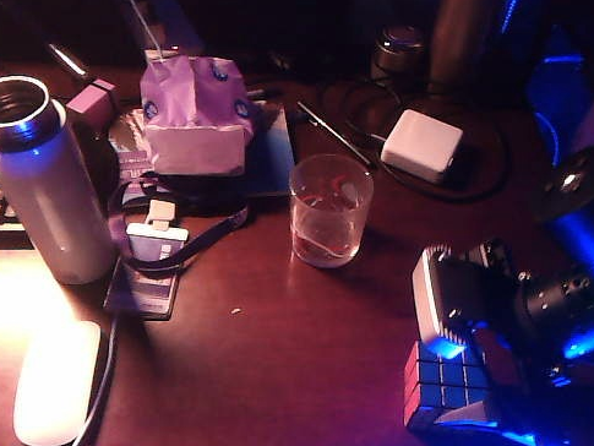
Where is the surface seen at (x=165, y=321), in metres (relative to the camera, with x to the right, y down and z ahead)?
(-0.124, 0.094, 0.531)

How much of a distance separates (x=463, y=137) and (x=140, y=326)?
0.45 metres

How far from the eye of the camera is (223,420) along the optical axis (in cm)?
47.3

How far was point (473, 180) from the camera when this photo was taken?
65.9 centimetres

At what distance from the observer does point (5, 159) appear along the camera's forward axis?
42.1 cm

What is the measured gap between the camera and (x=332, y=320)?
537 millimetres

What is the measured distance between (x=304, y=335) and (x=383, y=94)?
0.38 meters

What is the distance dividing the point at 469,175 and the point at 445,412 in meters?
0.33

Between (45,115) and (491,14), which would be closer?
(45,115)

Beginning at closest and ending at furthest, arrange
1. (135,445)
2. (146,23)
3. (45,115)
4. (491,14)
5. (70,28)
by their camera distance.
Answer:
(45,115), (135,445), (491,14), (146,23), (70,28)

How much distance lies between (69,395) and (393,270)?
32.4 centimetres

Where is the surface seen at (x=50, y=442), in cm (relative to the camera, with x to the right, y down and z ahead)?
(-19.8, 17.7, 45.2)

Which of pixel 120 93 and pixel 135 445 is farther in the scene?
pixel 120 93

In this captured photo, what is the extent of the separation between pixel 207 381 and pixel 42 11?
0.56m

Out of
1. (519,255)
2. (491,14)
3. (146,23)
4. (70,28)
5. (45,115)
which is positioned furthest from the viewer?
(70,28)

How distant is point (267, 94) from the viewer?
74.1cm

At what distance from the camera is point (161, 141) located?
0.58m

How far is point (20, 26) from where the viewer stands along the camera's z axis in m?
0.77

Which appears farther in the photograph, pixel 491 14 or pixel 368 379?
pixel 491 14

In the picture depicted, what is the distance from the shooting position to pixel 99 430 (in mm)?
466

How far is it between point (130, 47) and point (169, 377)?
48.0cm

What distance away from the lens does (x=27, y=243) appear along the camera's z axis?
1.907 ft

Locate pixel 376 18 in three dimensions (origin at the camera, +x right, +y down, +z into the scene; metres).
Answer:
(0.109, -0.278, 0.772)
